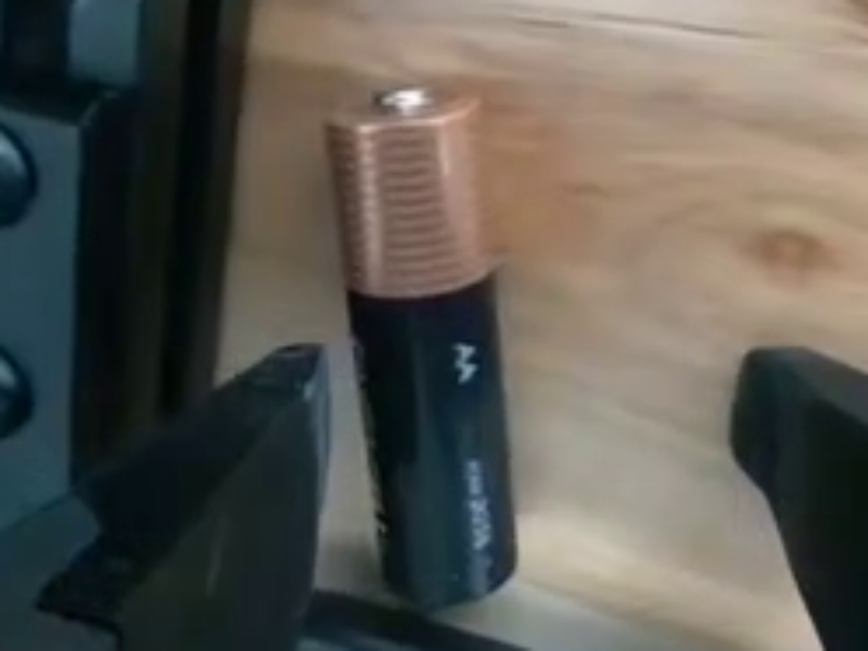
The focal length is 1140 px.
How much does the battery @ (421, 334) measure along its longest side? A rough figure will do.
5 cm
